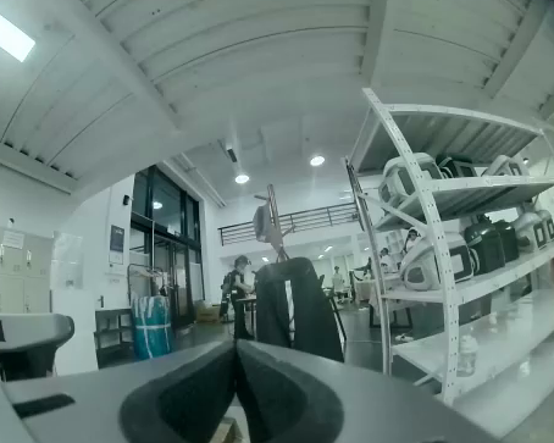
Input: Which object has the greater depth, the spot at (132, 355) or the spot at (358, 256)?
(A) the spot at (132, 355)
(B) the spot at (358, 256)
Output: (B) the spot at (358, 256)
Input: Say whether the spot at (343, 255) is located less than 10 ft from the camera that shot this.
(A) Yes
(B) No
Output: (B) No
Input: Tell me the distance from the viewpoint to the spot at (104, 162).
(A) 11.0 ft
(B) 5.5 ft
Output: (B) 5.5 ft
